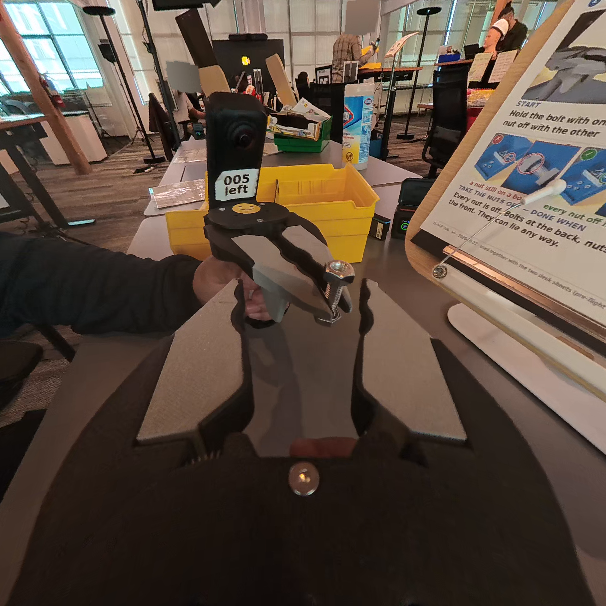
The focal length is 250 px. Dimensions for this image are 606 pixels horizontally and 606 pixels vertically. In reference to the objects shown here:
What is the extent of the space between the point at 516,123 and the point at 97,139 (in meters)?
6.581

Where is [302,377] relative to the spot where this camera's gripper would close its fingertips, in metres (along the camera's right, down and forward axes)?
(0.000, 0.087, 0.099)

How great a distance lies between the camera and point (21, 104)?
152.37 inches

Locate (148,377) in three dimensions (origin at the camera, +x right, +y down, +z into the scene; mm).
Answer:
(-45, 22, 75)

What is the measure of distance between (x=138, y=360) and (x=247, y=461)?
0.280 meters

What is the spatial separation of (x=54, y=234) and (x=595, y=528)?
8.331ft

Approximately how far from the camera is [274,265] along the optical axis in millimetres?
173

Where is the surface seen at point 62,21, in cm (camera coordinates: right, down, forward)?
(-434.2, -508.4, 459.4)

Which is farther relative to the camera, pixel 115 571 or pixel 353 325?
pixel 353 325

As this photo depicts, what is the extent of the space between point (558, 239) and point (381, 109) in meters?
5.871

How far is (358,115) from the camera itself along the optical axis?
726 millimetres

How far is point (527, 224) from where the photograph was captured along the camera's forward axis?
0.190 metres

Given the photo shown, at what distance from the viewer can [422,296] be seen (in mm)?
337

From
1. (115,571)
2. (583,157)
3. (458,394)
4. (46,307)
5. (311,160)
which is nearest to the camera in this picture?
(115,571)

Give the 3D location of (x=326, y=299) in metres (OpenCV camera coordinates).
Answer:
(0.015, -0.002, 0.158)

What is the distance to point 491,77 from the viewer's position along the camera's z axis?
3493 mm

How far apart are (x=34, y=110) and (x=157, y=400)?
6283 mm

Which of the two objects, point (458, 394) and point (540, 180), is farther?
point (540, 180)

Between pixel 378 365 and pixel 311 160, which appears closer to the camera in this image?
pixel 378 365

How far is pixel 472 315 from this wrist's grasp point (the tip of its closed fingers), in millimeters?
254

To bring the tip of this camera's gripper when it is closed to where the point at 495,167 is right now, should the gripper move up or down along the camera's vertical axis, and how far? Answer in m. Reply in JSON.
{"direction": "up", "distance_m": 0.099}

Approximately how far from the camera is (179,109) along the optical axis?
11.224ft

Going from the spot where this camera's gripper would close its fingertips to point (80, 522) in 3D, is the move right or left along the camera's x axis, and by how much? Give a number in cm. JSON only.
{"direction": "left", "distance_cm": 4.0}

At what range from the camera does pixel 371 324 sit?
9.9 cm

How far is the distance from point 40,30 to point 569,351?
8192mm

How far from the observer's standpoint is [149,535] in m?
0.042

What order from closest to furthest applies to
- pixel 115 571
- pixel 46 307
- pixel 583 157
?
pixel 115 571 < pixel 583 157 < pixel 46 307
